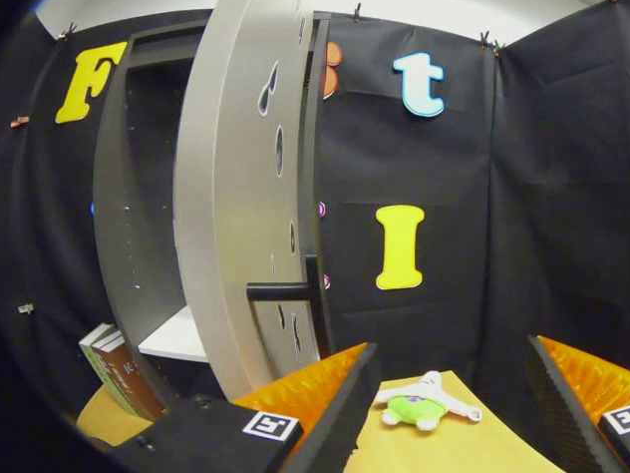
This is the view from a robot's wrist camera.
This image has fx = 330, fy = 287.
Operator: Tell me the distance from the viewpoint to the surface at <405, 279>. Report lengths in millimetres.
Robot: 1145 millimetres
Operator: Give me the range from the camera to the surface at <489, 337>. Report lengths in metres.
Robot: 1.156 metres
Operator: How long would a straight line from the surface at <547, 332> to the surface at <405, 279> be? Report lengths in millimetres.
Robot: 559 millimetres
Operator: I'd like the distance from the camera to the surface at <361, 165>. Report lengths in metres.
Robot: 1.060 metres
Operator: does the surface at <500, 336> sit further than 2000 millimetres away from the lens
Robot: No
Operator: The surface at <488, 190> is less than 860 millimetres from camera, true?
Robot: No
